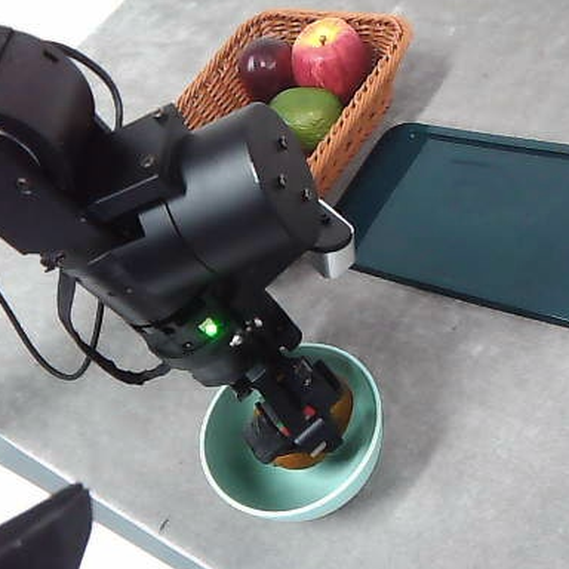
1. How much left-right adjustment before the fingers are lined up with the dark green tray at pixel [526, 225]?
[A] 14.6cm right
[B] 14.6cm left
A
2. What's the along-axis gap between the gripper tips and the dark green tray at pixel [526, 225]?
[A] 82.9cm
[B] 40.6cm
B
